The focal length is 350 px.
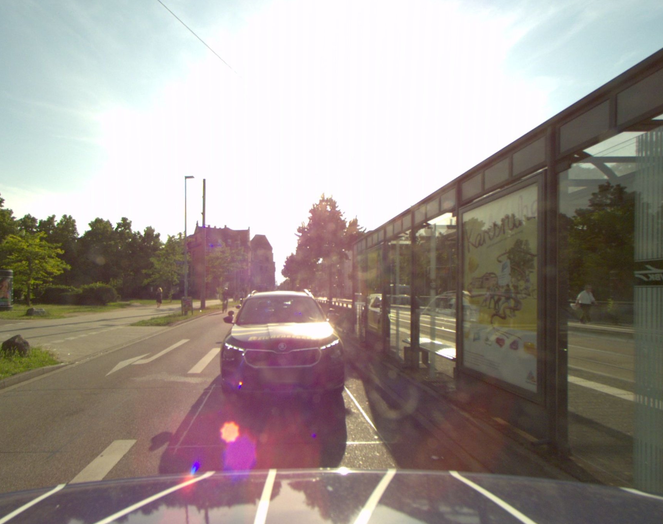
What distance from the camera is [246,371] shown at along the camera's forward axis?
13.7ft

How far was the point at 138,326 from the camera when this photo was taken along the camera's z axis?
1446 cm

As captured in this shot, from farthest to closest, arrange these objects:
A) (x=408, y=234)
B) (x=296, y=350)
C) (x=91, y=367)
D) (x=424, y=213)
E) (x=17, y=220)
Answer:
(x=17, y=220)
(x=91, y=367)
(x=408, y=234)
(x=424, y=213)
(x=296, y=350)

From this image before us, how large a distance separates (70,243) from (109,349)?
4492 centimetres

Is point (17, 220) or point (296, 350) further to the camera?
point (17, 220)

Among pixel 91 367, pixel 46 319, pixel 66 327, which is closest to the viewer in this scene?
pixel 91 367

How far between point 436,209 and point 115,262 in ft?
178

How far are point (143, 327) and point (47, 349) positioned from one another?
617 cm

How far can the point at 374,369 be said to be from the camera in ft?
22.3

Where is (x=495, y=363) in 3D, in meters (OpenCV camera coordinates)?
(1.49, 0.97, 3.53)

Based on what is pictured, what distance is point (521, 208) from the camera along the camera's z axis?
11.0 feet

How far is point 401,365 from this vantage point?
23.2 feet

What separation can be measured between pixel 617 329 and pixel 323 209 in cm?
1270

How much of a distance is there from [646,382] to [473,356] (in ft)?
5.46

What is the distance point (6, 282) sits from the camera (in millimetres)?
18633

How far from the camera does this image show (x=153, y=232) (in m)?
57.5

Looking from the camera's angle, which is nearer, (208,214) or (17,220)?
(208,214)

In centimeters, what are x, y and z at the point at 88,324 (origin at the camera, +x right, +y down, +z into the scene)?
(-1105, 281, 1419)

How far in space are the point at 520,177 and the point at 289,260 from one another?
3185 cm

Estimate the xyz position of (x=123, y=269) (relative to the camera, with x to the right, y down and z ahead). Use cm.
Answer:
(-3186, 107, 4923)

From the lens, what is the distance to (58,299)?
3191 cm

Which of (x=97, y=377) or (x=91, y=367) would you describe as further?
(x=91, y=367)

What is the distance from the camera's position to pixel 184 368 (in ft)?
23.4
